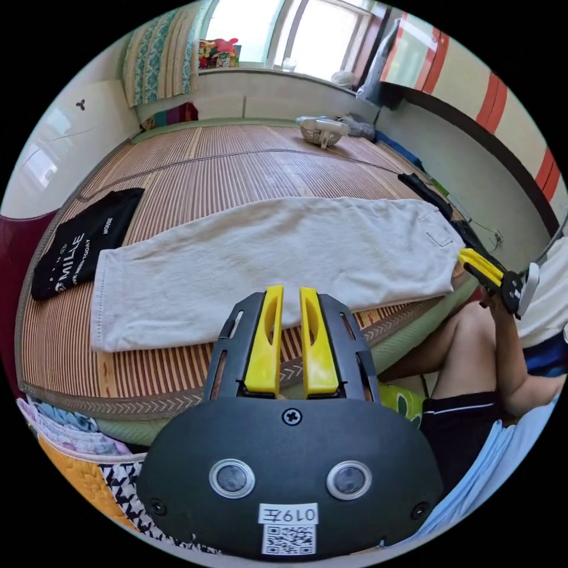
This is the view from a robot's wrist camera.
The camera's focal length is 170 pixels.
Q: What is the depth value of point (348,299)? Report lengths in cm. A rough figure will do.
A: 31 cm
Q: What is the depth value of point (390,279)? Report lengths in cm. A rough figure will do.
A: 36 cm
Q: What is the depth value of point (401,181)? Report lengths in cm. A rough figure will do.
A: 78 cm
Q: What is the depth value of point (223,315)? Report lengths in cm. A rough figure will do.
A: 26 cm
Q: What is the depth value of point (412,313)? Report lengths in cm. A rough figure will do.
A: 35 cm
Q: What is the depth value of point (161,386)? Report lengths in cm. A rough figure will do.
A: 19 cm
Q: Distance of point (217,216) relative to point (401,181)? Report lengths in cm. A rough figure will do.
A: 112 cm
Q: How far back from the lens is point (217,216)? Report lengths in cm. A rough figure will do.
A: 31 cm
